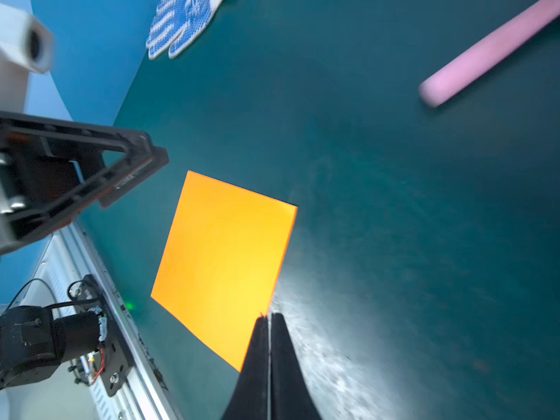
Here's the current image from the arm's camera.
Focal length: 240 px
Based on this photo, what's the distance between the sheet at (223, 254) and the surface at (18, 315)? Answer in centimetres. 36.8
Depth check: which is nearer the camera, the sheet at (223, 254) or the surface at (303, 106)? sheet at (223, 254)
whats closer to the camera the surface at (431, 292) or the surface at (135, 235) surface at (431, 292)
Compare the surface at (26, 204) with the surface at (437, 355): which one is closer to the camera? surface at (26, 204)
